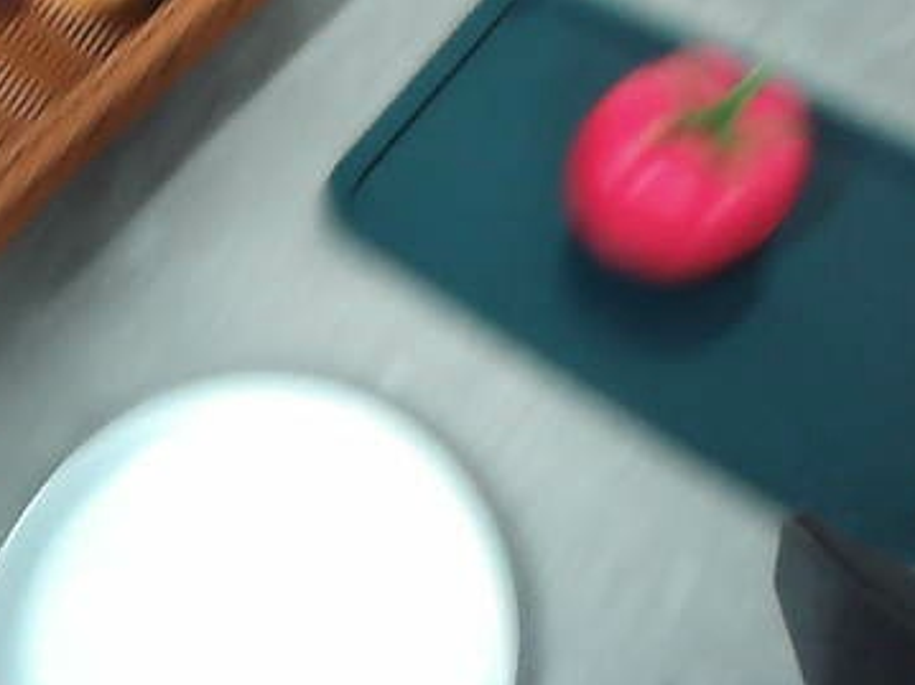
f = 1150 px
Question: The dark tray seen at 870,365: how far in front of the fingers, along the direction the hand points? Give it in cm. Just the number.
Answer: 27.3

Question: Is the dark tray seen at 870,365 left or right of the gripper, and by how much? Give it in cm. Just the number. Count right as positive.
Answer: 18.6

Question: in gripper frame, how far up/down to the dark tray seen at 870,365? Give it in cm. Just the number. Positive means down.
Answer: 10.8

